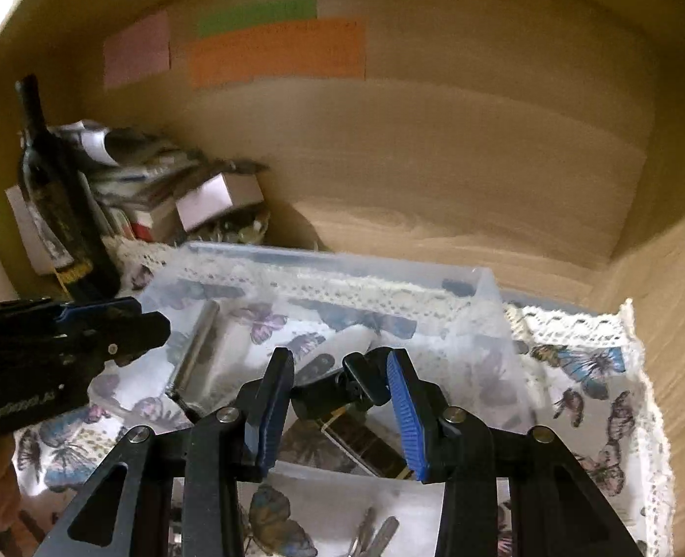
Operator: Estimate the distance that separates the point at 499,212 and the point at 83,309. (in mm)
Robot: Approx. 359 millimetres
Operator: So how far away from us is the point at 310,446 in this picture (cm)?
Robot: Approx. 17.9 centimetres
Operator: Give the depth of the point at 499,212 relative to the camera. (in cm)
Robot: Approx. 28.2 centimetres
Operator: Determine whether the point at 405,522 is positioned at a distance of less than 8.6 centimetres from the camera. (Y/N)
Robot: N
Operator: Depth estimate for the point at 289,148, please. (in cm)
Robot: Approx. 30.0 centimetres
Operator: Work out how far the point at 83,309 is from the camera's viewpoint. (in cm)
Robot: Approx. 12.4 centimetres
